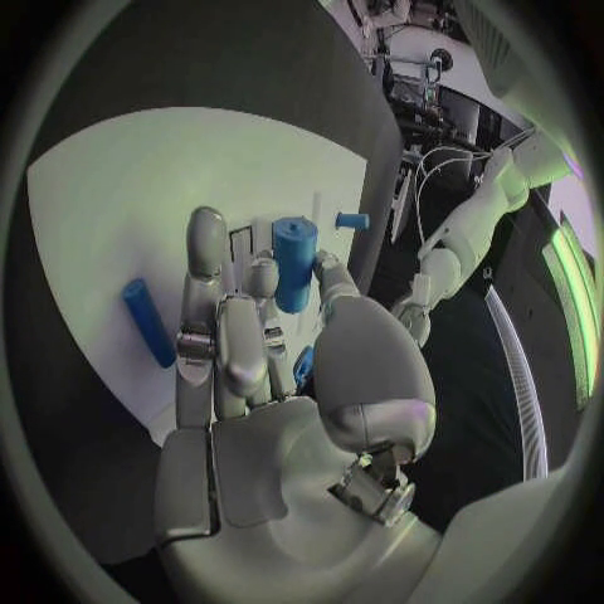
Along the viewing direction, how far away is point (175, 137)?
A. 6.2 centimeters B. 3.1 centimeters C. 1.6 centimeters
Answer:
A.
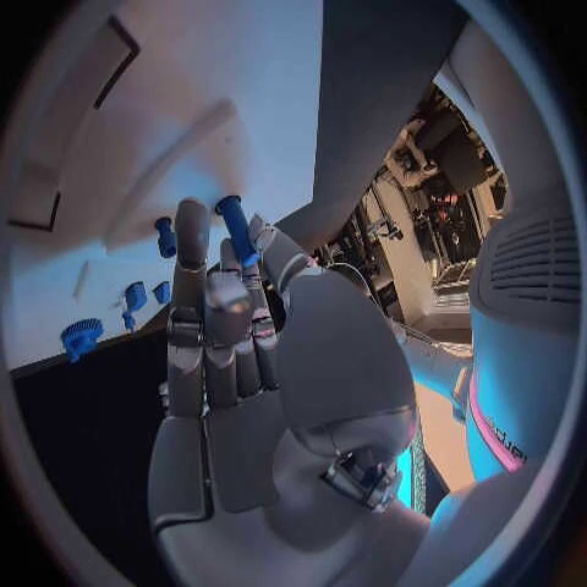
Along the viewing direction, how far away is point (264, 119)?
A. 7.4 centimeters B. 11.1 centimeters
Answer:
A.
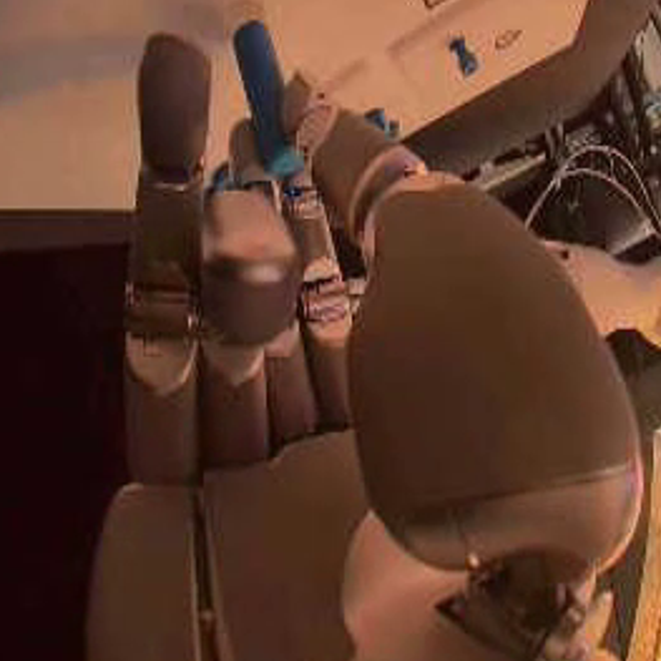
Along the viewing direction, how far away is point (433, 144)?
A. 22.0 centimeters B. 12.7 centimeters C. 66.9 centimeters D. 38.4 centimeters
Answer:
D.
